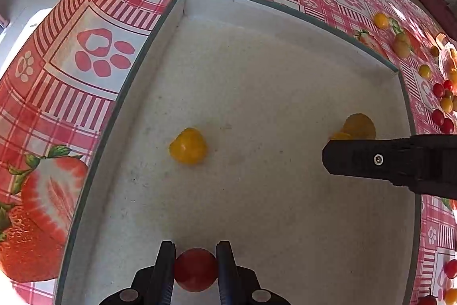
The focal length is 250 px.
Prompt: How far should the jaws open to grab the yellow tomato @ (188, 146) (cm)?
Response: 1.9 cm

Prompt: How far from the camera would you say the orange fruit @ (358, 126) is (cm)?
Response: 14.2 cm

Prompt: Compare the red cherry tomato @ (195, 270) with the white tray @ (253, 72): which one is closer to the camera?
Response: The red cherry tomato

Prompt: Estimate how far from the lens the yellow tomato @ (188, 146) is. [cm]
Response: 13.0 cm

